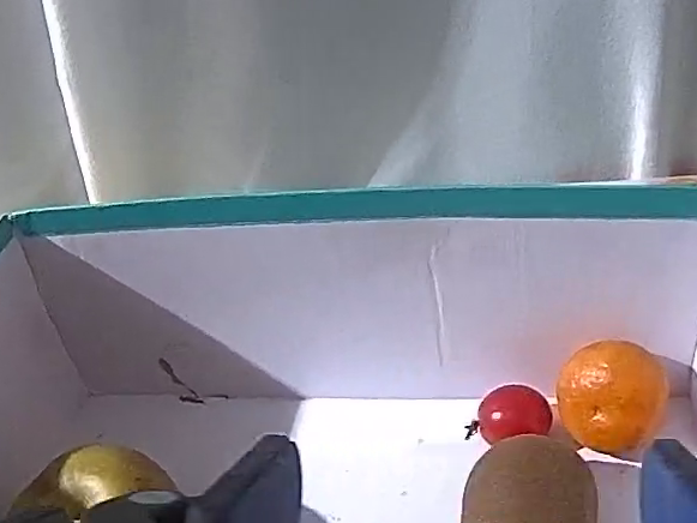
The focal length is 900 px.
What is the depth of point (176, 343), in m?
0.38
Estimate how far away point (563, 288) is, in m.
0.34
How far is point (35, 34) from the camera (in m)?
0.42
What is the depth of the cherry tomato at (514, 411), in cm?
35.3
